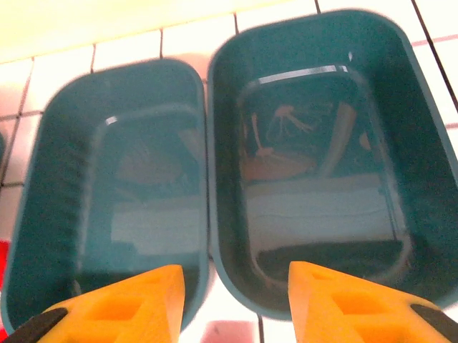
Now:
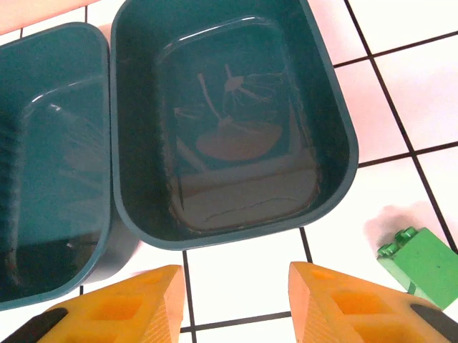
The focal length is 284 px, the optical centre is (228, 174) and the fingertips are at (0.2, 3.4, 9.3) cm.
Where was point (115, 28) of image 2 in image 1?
[213, 67]
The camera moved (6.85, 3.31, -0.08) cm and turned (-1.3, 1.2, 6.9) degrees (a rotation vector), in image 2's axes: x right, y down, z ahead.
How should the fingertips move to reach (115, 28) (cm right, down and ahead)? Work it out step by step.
Same point in image 1: (213, 67)
Lens distortion: small
Without the rotation = (213, 67) rotated by (1.3, -1.2, -6.9) degrees = (194, 62)
Shift in x = 194 - 115 = 79 px
Pixels from centre = 194 - 228 = -34 px
Depth = (focal length * move right - pixels from centre * move ahead) / shift = (284 * 6.85 - (-34) * (-0.08)) / 79 = (1945.4 - 2.72) / 79 = 1942.68 / 79 = 24.6 cm
Right of the camera ~ -10.0 cm
Down from the camera ~ -12.8 cm
Offset = (right, down, depth) - fingertips = (-10.0, -12.8, 24.6) - (0.2, 3.4, 9.3) = (-10.2, -16.2, 15.3) cm
Would the fingertips close on that exact spot? no
